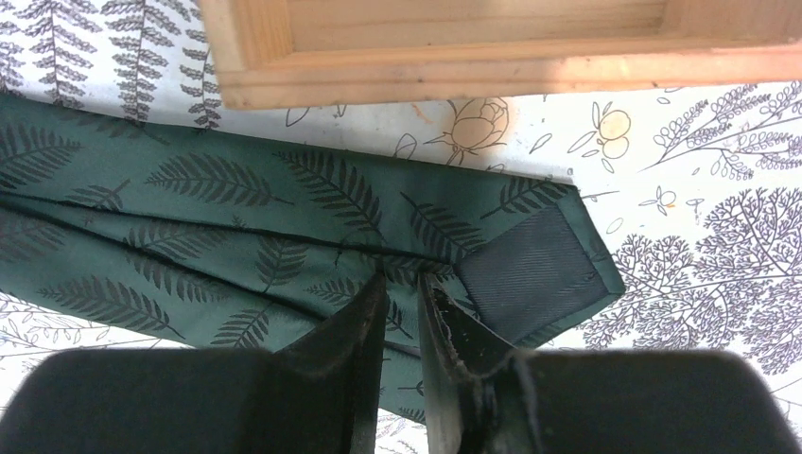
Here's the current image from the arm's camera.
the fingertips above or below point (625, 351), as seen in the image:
above
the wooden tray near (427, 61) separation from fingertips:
90 mm
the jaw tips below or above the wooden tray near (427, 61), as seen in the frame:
below
